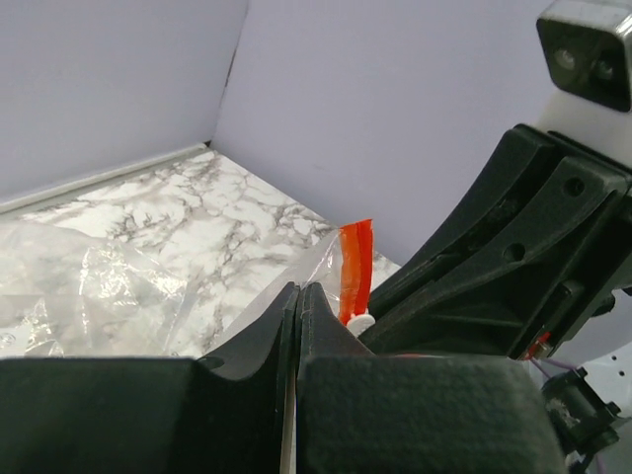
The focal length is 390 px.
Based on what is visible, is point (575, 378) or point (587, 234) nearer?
point (587, 234)

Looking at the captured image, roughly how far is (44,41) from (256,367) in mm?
554

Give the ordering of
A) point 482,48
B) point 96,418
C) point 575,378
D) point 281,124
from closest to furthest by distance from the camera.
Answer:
point 96,418 → point 575,378 → point 482,48 → point 281,124

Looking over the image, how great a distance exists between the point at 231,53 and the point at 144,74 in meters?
0.24

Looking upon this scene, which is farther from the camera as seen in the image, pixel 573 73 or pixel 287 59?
pixel 287 59

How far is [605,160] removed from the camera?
16.0 cm

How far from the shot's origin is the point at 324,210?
2.843 feet

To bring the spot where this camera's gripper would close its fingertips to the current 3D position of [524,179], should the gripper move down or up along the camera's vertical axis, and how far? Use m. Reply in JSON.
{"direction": "up", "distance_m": 0.046}

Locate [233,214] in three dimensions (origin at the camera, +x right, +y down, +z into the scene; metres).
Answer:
(-0.156, -0.050, 0.701)

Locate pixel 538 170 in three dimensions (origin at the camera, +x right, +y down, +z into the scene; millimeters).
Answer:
(95, -31, 167)

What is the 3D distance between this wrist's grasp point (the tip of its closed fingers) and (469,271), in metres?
0.07

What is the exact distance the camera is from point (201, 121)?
2.743 feet

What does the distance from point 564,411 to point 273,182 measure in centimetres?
68.2

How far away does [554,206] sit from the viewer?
0.500 feet

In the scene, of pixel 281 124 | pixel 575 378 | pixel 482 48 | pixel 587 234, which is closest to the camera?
pixel 587 234

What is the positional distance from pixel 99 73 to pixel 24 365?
0.63 meters

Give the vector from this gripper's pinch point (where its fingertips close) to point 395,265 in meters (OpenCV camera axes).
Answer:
(0.165, 0.029, 0.656)

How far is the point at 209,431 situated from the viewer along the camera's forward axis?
0.126 feet

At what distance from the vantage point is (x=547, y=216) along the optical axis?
15.4 cm

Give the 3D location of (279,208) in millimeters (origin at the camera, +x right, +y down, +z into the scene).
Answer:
(-80, -67, 781)

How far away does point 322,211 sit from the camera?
0.87 m

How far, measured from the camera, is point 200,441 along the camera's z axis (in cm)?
3.6

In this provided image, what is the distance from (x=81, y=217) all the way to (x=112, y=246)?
2.74 inches

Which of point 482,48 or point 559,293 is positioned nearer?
point 559,293

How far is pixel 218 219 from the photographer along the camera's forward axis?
672mm

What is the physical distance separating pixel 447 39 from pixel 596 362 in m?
0.53

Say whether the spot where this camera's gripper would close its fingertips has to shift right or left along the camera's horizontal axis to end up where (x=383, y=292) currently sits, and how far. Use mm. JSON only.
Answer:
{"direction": "right", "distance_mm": 37}
